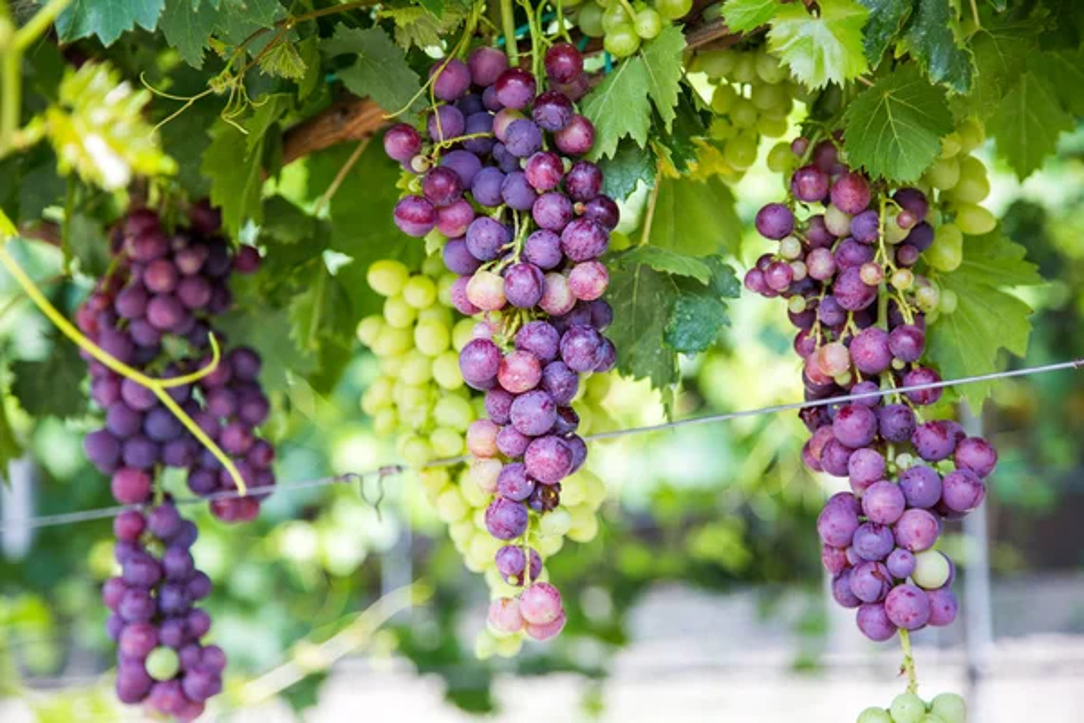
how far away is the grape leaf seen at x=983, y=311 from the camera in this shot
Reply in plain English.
The z-distance from the camera to the grape leaf seen at x=983, y=311 is 35.4 in.
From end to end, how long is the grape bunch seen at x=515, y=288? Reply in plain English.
Measured end to end, the grape bunch seen at x=515, y=288 is approximately 9.9 in.
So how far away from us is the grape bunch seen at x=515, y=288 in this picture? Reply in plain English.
Looking through the camera, the grape bunch seen at x=515, y=288 is about 29.8 in away.
